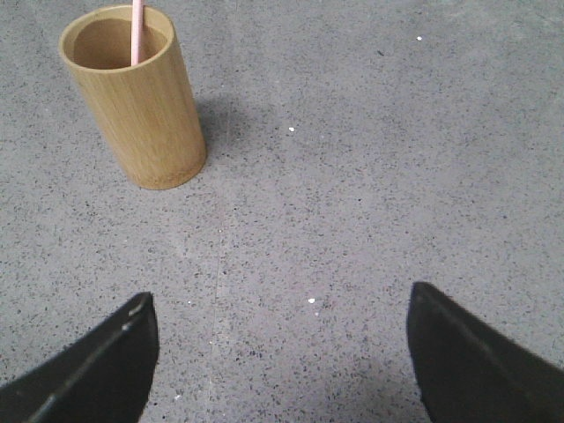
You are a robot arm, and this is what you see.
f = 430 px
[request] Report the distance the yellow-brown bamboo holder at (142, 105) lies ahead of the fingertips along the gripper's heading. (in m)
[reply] 0.215
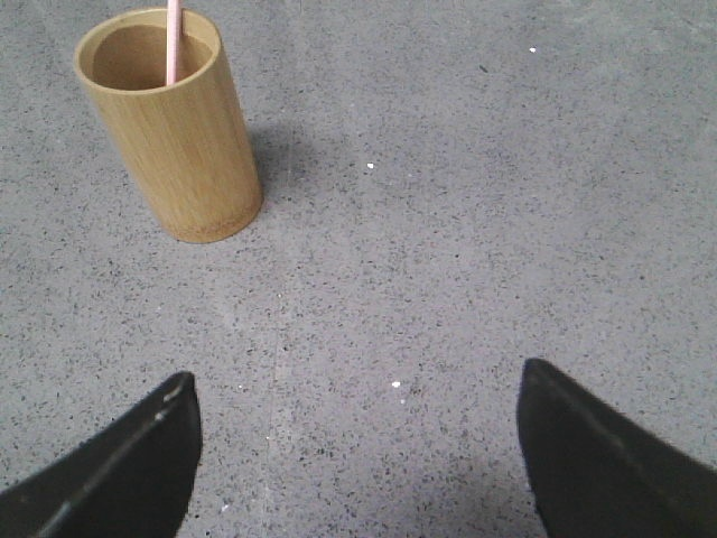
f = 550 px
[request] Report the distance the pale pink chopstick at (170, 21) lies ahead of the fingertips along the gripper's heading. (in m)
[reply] 0.251
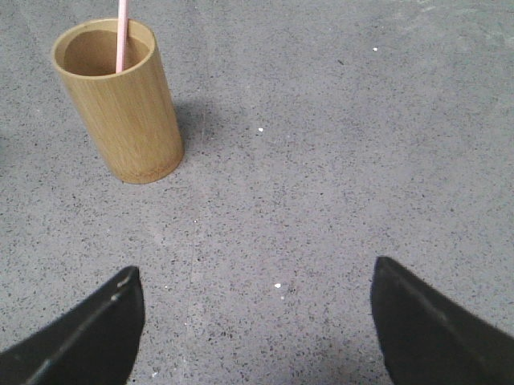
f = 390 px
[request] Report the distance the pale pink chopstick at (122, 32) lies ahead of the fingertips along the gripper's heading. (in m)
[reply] 0.251
